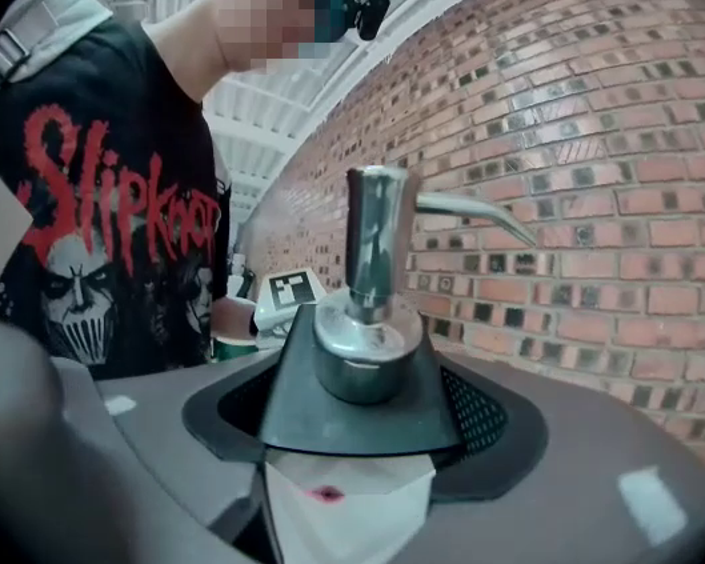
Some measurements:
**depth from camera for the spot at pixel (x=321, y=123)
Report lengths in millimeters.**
1365 millimeters

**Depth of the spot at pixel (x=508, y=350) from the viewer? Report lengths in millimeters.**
393 millimeters

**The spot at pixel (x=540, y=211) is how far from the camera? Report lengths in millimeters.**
326 millimeters

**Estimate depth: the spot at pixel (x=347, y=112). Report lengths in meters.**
1.030 meters

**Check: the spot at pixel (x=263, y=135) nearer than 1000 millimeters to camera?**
no

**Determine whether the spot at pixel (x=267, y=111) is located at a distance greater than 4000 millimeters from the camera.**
no

